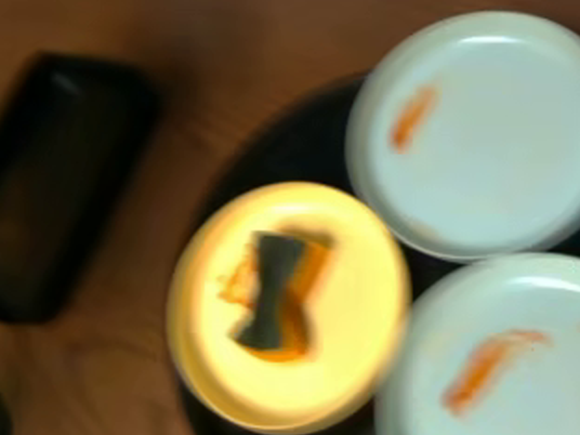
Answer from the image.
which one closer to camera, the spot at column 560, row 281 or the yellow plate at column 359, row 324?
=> the spot at column 560, row 281
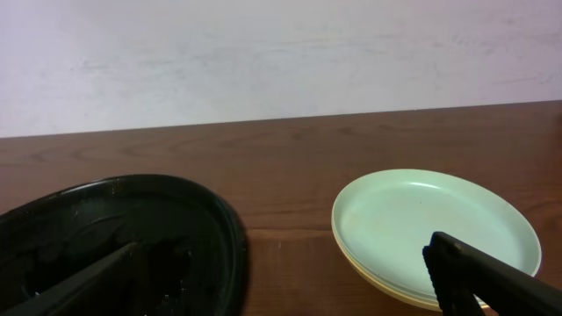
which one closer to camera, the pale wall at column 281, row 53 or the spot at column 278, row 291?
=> the spot at column 278, row 291
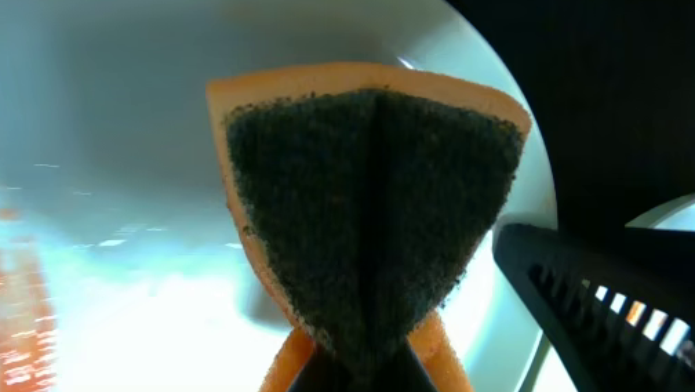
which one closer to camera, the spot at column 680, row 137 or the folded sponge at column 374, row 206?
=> the folded sponge at column 374, row 206
